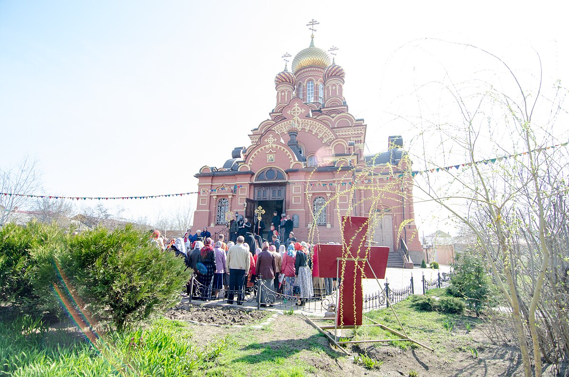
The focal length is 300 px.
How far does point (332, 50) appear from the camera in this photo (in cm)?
3095

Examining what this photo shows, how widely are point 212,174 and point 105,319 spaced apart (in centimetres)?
1806

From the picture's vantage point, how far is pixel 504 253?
9.24 ft

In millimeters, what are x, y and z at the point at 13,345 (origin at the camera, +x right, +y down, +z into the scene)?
(-2951, 1709, 3303)

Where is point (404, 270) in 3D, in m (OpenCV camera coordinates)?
(7.28, 4.97, 18.36)

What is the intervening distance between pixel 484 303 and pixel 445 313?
1.70 m

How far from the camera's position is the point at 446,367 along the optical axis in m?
4.12

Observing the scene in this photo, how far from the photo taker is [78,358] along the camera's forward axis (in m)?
2.98

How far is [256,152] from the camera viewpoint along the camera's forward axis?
20938 mm

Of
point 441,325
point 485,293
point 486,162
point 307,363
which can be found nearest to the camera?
point 486,162

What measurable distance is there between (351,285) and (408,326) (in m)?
1.74

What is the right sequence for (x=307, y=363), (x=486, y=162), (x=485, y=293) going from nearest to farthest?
(x=486, y=162) < (x=307, y=363) < (x=485, y=293)

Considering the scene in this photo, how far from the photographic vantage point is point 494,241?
4238mm

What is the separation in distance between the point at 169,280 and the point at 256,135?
77.8ft

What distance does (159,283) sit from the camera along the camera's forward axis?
396 centimetres

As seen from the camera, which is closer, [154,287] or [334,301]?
[154,287]

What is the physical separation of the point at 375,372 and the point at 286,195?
1603cm

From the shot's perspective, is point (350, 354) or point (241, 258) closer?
point (350, 354)

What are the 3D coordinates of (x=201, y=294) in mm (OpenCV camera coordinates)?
(-2315, 2942, 8438)

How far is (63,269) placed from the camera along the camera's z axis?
3639 mm

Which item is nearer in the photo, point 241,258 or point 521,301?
point 521,301

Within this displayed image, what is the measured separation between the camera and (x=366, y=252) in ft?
16.4

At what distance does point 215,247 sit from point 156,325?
4.37 m
